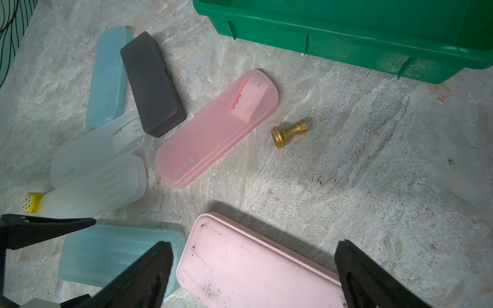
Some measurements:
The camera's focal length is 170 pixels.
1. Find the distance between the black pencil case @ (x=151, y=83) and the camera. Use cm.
29.2 centimeters
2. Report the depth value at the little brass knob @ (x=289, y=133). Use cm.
22.8 centimeters
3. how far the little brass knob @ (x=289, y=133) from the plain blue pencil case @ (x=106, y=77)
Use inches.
14.6 inches
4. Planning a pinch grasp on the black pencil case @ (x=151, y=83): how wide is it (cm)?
7.4 centimeters
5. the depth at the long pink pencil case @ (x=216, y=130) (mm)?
254 millimeters
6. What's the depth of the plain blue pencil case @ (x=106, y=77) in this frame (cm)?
34.0 centimeters
